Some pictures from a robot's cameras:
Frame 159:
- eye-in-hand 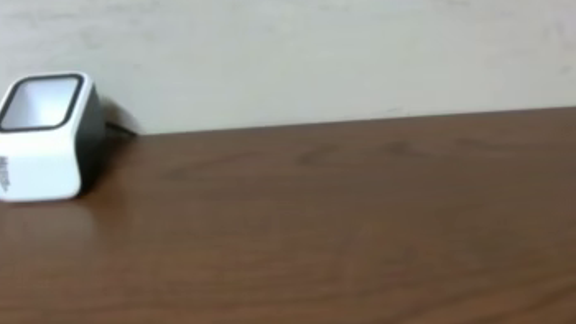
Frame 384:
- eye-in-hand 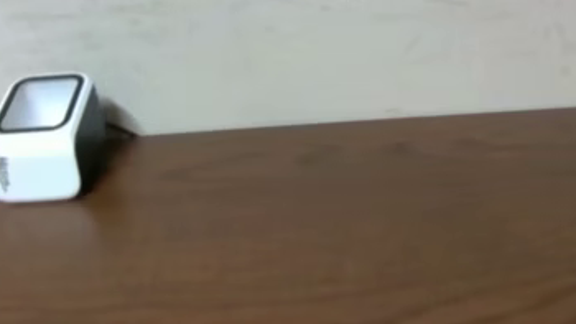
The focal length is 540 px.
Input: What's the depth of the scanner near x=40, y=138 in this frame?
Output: 486 mm.
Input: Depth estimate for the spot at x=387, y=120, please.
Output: 600 mm.
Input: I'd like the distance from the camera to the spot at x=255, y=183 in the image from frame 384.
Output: 499 mm.
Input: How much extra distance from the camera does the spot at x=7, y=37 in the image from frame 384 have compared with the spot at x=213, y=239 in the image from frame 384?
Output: 157 mm.
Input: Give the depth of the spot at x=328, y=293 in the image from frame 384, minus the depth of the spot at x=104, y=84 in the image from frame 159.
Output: -248 mm.
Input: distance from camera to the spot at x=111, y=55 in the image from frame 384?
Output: 588 mm.
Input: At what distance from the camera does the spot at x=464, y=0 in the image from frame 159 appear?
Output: 550 mm.
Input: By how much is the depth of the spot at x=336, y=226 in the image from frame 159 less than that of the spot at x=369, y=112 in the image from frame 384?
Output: 182 mm.
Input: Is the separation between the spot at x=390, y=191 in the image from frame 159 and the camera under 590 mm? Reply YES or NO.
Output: YES.
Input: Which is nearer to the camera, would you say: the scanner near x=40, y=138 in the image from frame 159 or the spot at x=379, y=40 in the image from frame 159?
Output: The scanner near x=40, y=138 in the image from frame 159.
